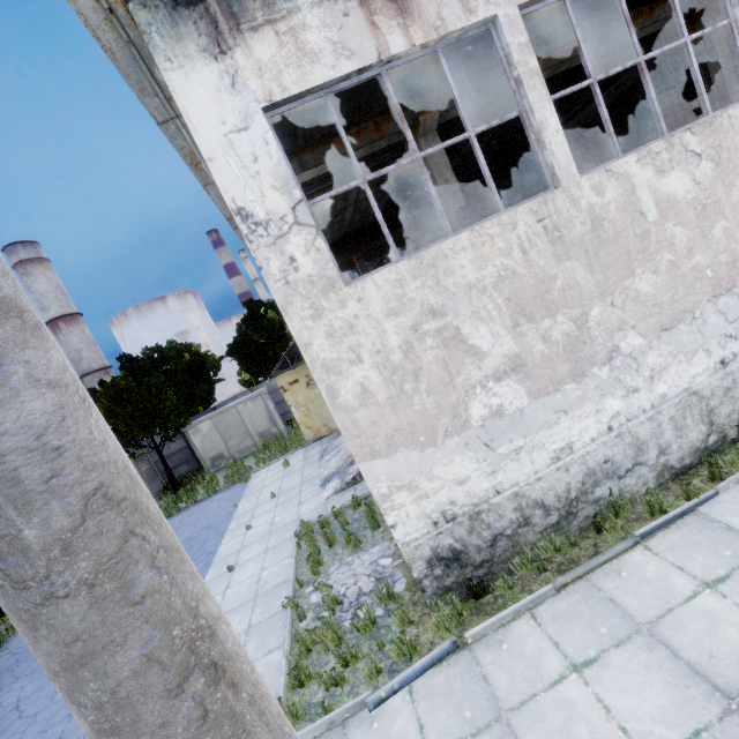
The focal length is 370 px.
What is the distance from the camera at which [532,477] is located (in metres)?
6.05

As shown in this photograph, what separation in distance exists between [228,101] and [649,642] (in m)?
8.60

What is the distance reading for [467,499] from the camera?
5.91 m

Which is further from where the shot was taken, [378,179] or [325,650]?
[378,179]

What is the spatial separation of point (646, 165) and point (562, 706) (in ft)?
25.0

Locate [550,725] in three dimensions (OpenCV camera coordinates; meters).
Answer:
(1.98, 3.91, 4.05)

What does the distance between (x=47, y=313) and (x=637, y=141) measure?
3307 inches

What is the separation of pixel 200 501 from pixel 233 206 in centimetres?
1796

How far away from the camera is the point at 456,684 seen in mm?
4902

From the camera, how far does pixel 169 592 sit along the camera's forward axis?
1.02 metres

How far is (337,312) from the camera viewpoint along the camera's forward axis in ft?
17.7

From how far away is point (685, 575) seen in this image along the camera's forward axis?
16.1ft

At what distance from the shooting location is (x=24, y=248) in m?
64.0

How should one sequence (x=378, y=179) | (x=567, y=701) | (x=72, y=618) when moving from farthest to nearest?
(x=378, y=179), (x=567, y=701), (x=72, y=618)

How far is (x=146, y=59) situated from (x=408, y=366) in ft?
20.7

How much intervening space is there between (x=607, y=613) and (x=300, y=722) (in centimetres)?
459

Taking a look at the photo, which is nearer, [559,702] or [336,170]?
[559,702]

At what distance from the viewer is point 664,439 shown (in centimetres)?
638

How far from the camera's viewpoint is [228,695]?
106 centimetres

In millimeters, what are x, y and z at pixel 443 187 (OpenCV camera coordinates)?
(1693, -4134, 8398)

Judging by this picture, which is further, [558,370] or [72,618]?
[558,370]

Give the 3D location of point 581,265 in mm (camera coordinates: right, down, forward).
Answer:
(3385, -1669, 5902)

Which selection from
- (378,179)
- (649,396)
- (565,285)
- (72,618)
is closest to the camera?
(72,618)
